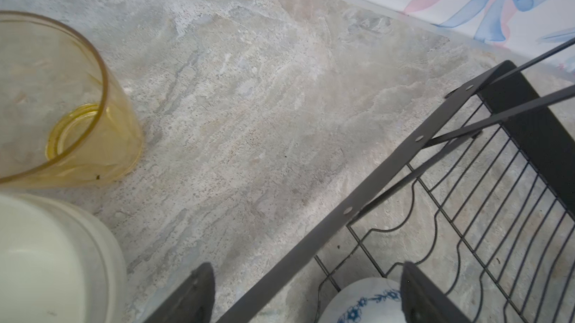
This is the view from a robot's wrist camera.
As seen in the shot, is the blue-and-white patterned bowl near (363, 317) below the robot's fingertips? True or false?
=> True.
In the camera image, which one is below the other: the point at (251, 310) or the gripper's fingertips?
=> The point at (251, 310) appears below the gripper's fingertips in the camera image.
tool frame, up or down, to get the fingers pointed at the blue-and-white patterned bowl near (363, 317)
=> It's down in the gripper's frame.
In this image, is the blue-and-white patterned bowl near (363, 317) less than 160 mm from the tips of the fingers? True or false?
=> True
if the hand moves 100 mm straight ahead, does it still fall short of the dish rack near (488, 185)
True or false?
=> True
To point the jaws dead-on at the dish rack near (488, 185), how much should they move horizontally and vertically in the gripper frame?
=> Move the gripper 229 mm to the right and 93 mm down.
